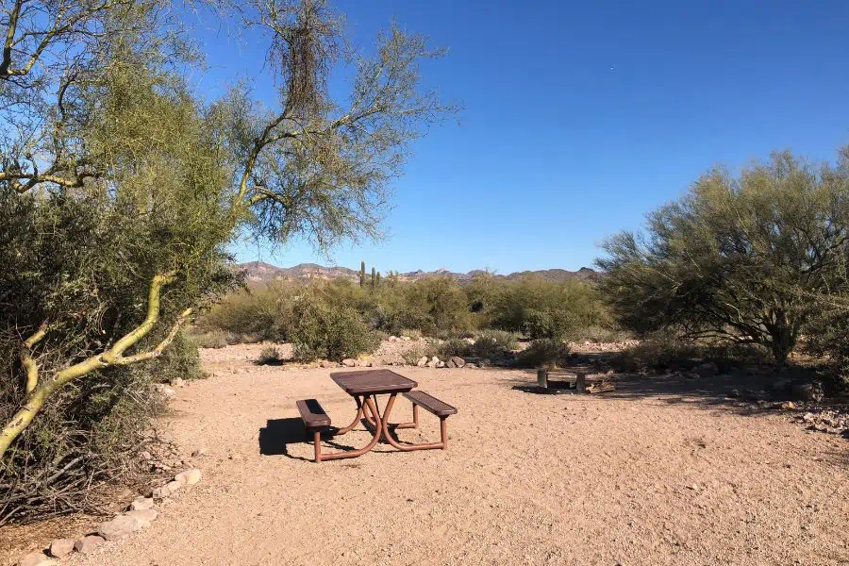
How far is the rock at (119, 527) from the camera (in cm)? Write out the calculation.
Edge pixels: (99, 535), (140, 517)
Physical size: about 35.1 cm
Apparent size = sqrt((140 - 99)^2 + (535 - 517)^2) = 45 px
Focal length: about 570 px
Distance from the camera = focal length * physical size / apparent size = 570 * 35.1 / 45 = 444.6 cm
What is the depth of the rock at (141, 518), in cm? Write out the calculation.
Edge pixels: (127, 515), (157, 512)
Physical size: about 25.0 cm
Apparent size = sqrt((157 - 127)^2 + (515 - 512)^2) = 30 px
Distance from the camera = focal length * physical size / apparent size = 570 * 25.0 / 30 = 475.0 cm
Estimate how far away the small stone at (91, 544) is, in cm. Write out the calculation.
Edge pixels: (75, 550), (104, 539)
Physical size: about 22.5 cm
Apparent size = sqrt((104 - 75)^2 + (550 - 539)^2) = 31 px
Distance from the camera = focal length * physical size / apparent size = 570 * 22.5 / 31 = 413.7 cm
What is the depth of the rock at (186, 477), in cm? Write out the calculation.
Edge pixels: (174, 480), (201, 474)
Physical size: about 28.1 cm
Apparent size = sqrt((201 - 174)^2 + (480 - 474)^2) = 28 px
Distance from the camera = focal length * physical size / apparent size = 570 * 28.1 / 28 = 572.0 cm
